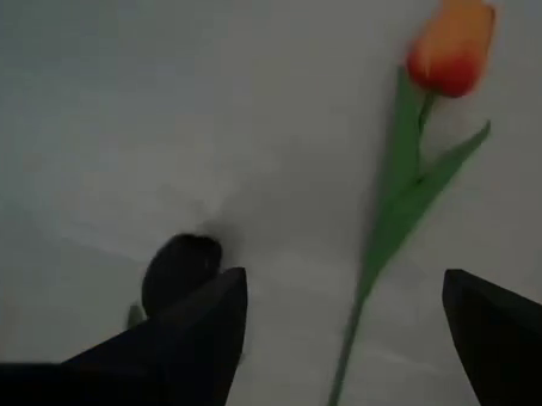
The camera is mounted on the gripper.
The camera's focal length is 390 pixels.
> Right or left: which direction should I push the black bud to close its gap with the photo's centre line?
right
> To get the black bud more centred, should the arm rotate the camera a bit left?
yes
